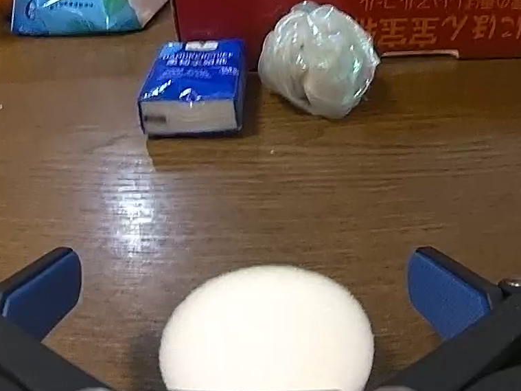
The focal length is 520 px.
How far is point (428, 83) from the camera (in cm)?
31.7
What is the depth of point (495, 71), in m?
0.328
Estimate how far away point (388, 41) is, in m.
0.332
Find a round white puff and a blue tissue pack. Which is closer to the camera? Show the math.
Round white puff: pixel (266, 330), depth ~ 13.1 cm
Blue tissue pack: pixel (195, 90), depth ~ 27.0 cm
Depths: 13.1 < 27.0
Closer: round white puff
